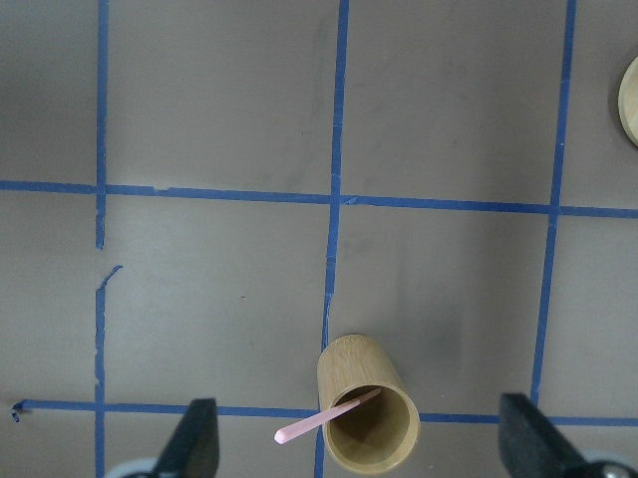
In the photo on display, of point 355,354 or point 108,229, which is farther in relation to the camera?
point 108,229

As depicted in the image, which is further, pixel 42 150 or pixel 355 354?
pixel 42 150

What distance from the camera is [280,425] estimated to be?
1.688ft

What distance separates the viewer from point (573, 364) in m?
0.516

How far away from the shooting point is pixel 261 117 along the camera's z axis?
1.573 feet

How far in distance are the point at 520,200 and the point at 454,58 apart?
0.165 metres

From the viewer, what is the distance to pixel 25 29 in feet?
1.524

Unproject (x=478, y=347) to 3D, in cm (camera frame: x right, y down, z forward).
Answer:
(17.4, 11.9, 51.1)

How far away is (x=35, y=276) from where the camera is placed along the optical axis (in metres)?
0.491

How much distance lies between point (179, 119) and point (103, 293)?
201 millimetres

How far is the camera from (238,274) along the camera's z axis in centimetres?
49.6

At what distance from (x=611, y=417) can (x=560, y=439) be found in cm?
51.3

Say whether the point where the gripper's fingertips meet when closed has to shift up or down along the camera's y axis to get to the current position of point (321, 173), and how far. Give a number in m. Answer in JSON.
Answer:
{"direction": "up", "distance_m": 0.126}

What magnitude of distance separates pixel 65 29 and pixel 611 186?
592mm

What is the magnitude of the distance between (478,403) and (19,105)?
0.584 meters

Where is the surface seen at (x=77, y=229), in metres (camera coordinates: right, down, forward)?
(-0.256, -0.010, 0.487)

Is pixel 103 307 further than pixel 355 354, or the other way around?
pixel 103 307

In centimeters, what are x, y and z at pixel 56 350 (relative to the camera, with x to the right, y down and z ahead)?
(-28.6, 12.0, 50.0)

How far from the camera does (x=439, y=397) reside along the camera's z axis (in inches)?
20.32

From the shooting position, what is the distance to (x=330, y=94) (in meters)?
0.479

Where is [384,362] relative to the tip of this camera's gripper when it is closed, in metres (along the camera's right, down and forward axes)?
(0.048, 0.060, 0.279)

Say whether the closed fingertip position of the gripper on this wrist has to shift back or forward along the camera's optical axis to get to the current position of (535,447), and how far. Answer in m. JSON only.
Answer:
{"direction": "back", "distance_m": 0.040}

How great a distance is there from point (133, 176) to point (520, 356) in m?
0.461

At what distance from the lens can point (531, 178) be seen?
1.620ft

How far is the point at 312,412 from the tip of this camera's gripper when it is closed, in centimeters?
37.9
